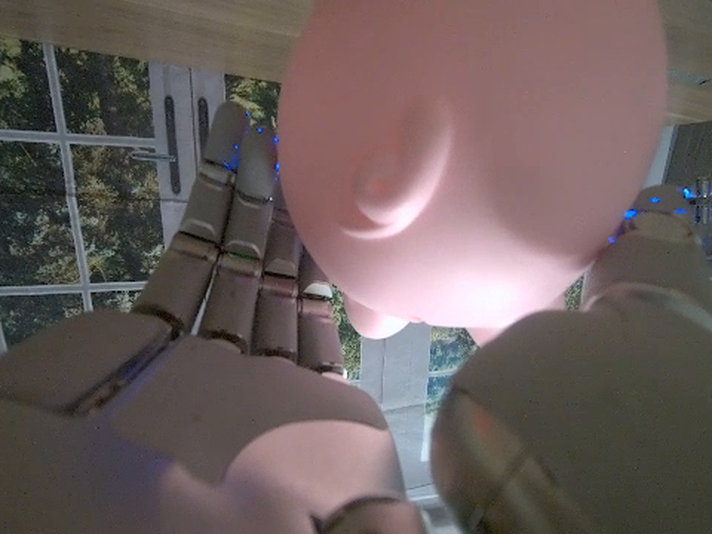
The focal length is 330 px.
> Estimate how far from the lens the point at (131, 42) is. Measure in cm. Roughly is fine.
around 39 centimeters
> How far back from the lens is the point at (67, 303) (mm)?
around 466 millimeters
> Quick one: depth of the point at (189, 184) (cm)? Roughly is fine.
around 49 centimeters
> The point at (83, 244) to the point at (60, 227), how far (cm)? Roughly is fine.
around 3 centimeters
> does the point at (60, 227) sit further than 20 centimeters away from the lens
yes
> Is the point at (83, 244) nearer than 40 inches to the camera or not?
yes
